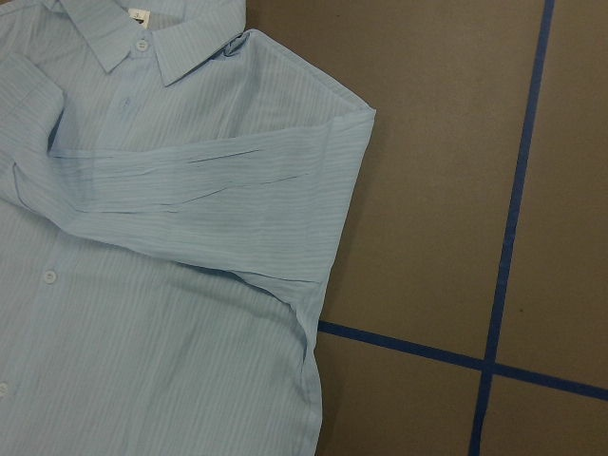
Operator: Give me the range from the camera to the folded sleeve at 190,199. Tell me briefly.
Robot: Estimated at 434 millimeters.
Operator: Range to the spot at pixel 197,31? Tell me briefly.
Robot: The depth is 467 millimeters.
Operator: How far is the spot at pixel 384,47 from me, looking through this camera? Tell me briefly.
Robot: The depth is 462 millimeters.
Operator: depth from camera for the spot at pixel 120,129
Tell me briefly.
Robot: Its depth is about 453 millimeters.
